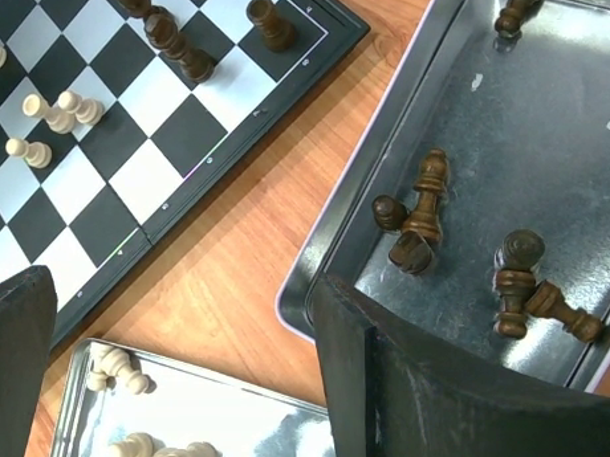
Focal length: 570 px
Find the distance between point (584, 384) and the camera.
Looks like 0.253 m.

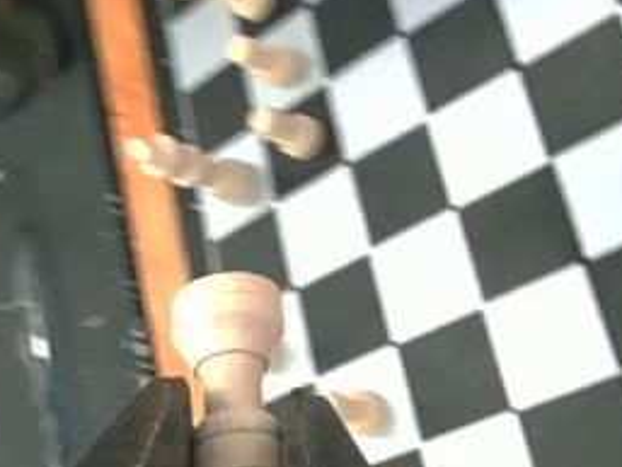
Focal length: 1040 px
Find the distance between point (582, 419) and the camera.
Looks like 0.309 m.

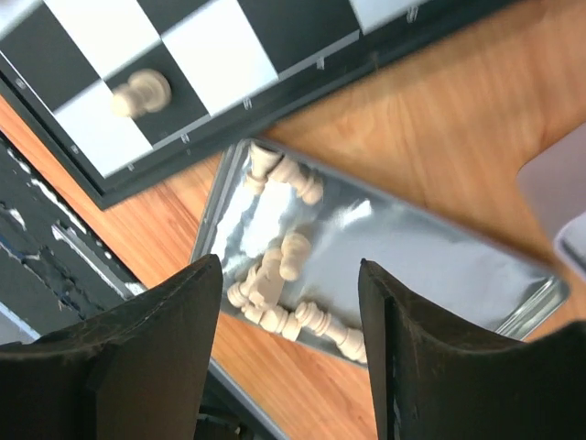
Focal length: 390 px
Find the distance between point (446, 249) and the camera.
Looks like 0.212 m.

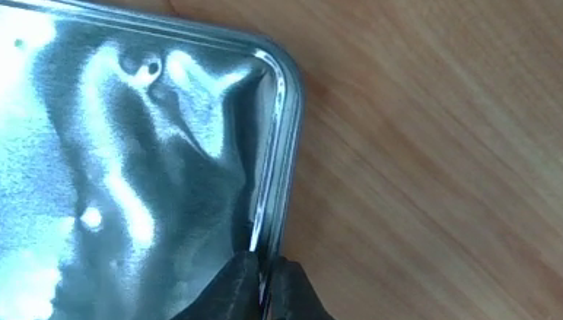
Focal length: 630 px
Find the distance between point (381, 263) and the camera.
Looks like 0.150 m.

